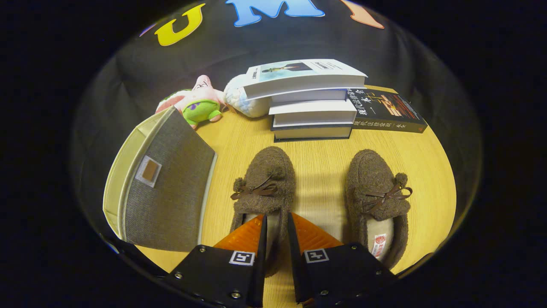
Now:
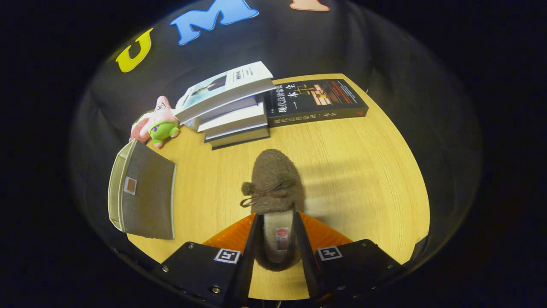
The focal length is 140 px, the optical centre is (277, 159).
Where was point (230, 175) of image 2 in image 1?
[304, 175]
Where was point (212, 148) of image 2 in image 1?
[274, 139]
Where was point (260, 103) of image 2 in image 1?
[348, 100]
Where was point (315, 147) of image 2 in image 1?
[392, 155]
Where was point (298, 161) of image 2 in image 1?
hidden
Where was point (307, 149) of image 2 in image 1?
[387, 156]
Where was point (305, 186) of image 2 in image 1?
hidden
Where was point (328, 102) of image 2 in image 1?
[399, 113]
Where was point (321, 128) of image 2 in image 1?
[393, 138]
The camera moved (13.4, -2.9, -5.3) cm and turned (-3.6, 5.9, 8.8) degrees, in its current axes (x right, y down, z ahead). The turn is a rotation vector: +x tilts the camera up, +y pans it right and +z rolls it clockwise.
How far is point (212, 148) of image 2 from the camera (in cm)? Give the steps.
Same point in image 1: (274, 139)
Lens distortion: too large to triangulate
Depth by eye ≈ 36.1 cm
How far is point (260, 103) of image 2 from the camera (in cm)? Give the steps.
Same point in image 1: (348, 100)
Lens distortion: too large to triangulate
Depth by eye ≈ 29.3 cm
